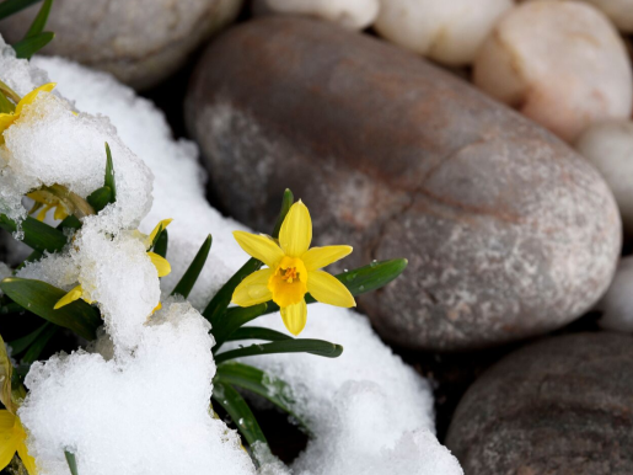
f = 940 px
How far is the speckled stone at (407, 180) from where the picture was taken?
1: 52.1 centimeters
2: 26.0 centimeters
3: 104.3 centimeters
1
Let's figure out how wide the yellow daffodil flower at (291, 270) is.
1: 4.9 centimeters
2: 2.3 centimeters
1
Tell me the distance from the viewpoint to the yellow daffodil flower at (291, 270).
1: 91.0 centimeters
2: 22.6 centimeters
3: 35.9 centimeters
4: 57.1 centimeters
3
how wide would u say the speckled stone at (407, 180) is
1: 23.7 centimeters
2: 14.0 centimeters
2
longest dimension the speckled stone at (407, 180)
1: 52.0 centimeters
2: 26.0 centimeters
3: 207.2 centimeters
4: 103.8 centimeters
2
